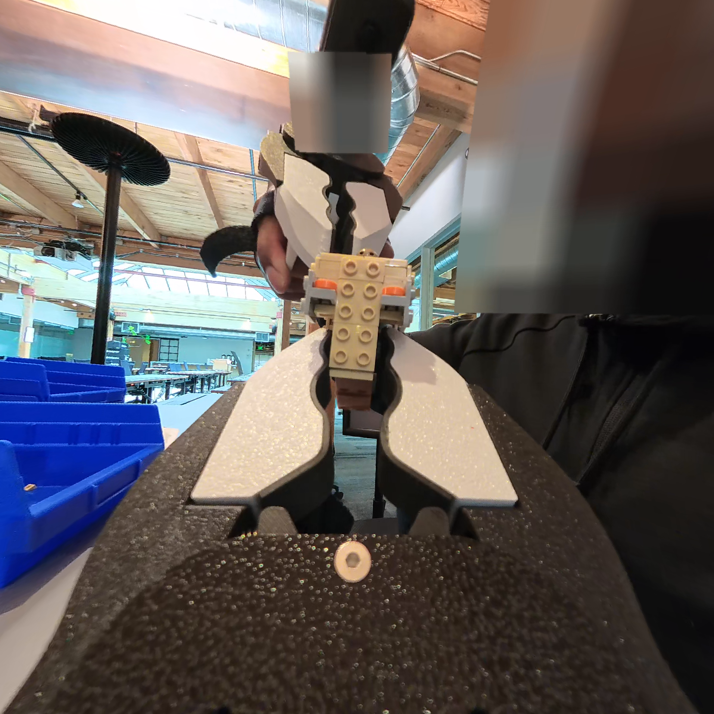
Q: More than 0.9 metres between the camera and pixel 442,23?
A: yes
Q: Distance, pixel 231,582 to pixel 6,415? Reply in plain English.
A: Taking depth into account, pixel 231,582 and pixel 6,415 are 0.521 metres apart.
Q: Give the 3D distance separating pixel 442,23 and pixel 438,585. Reply in plain English.
A: The distance separating pixel 442,23 and pixel 438,585 is roughly 3.082 metres.
